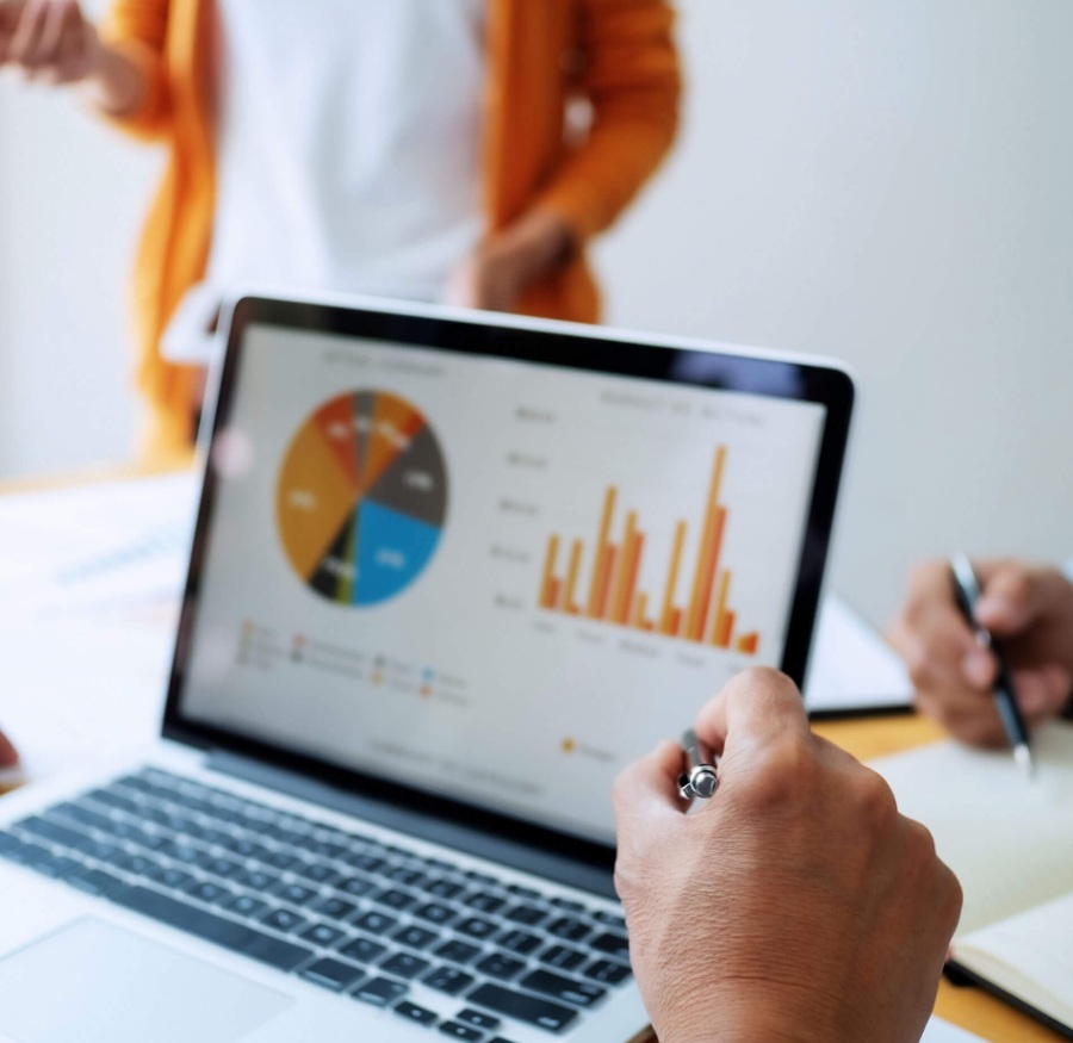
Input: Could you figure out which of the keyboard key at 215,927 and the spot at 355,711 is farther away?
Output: The spot at 355,711 is more distant.
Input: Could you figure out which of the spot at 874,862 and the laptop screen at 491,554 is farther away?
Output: The laptop screen at 491,554 is more distant.
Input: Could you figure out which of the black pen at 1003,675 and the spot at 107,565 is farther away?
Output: The spot at 107,565 is more distant.
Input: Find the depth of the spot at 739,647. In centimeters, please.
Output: 79.6 cm or so.
